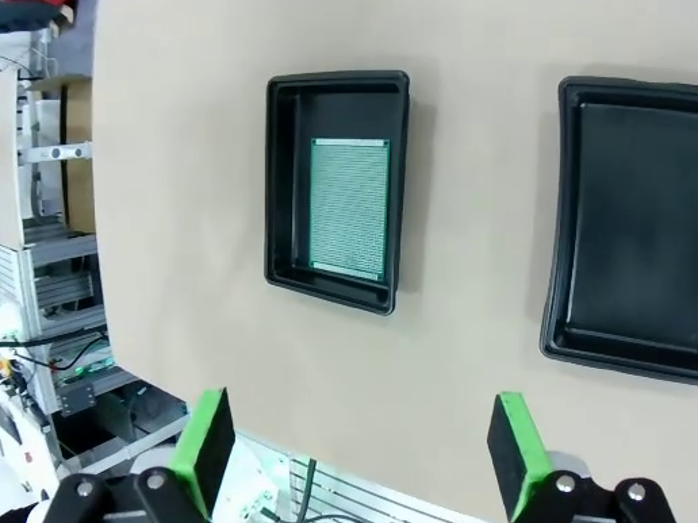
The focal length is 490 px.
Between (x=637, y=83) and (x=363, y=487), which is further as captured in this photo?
(x=363, y=487)

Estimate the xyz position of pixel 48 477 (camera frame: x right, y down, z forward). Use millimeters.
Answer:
(-1169, 833, 1486)

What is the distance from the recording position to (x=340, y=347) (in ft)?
1.489

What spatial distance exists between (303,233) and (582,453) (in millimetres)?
314

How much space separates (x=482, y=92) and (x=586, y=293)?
6.54 inches

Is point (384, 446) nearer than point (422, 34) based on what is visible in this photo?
No

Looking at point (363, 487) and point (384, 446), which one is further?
point (363, 487)

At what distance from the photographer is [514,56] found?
12.47 inches

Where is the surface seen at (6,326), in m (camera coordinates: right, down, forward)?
(-1.160, 0.215, 1.338)

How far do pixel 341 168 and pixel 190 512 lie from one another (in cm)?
35.7

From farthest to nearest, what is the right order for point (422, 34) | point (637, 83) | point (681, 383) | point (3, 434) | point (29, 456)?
point (3, 434), point (29, 456), point (422, 34), point (681, 383), point (637, 83)

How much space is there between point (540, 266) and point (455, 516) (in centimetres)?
41.5

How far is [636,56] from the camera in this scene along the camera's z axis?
0.881 feet

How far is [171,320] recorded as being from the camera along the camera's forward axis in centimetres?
60.0

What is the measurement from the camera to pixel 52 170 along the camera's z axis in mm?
1837

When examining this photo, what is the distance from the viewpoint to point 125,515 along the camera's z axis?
0.085 metres

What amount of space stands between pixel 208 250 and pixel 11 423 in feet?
5.878

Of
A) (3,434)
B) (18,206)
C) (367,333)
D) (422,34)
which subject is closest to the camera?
(422,34)

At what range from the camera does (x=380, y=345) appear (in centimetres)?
42.8

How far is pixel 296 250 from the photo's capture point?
457 millimetres

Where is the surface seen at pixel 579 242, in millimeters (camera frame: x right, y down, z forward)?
(163, -14, 315)

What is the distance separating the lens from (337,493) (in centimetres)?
68.9

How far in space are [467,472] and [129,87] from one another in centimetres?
60.7
